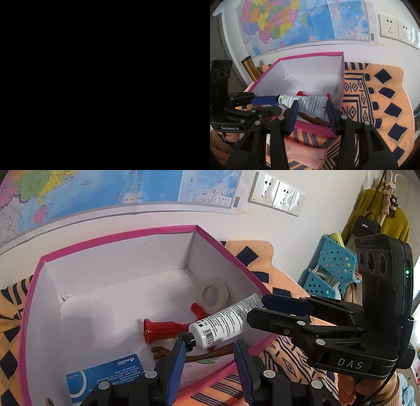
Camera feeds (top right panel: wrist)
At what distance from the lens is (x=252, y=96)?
13.8 centimetres

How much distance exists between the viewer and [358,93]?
0.240 m

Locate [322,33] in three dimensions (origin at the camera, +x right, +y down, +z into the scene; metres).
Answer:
(0.039, -0.184, 0.263)

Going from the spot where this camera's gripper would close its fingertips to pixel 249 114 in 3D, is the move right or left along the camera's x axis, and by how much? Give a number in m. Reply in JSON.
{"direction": "left", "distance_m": 0.087}

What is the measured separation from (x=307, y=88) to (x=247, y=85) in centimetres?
146.5

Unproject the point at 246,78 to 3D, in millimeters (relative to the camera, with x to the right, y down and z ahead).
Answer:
(-1194, -71, 1120)

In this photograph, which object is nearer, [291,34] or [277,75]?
[291,34]

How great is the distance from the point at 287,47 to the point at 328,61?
0.222m

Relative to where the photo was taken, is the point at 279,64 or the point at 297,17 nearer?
the point at 297,17

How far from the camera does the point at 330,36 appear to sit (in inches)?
10.31

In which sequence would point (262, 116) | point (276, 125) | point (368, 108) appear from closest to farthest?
point (276, 125) < point (262, 116) < point (368, 108)

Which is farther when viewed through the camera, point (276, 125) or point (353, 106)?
point (353, 106)

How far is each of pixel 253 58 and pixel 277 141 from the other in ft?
2.578

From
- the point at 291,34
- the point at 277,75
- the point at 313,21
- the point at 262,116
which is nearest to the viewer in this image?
the point at 262,116

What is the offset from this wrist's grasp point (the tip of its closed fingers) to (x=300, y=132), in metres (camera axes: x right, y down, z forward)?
(-0.033, 0.103, 0.060)

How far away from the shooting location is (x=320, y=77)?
0.338m

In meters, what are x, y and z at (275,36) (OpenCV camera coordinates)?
(-0.191, -0.239, 0.349)

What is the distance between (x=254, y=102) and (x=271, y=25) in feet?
1.293

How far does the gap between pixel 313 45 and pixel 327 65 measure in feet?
0.338

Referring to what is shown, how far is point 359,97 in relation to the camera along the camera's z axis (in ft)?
0.747

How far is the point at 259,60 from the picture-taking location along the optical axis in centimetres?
55.6

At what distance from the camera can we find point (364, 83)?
266 mm

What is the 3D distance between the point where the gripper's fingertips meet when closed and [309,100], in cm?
0.9

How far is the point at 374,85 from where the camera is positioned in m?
0.239

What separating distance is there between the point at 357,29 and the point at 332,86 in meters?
0.228

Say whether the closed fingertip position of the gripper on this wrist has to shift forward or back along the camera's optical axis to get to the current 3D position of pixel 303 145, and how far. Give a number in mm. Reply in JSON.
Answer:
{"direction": "forward", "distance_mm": 21}

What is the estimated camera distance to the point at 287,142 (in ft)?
0.495
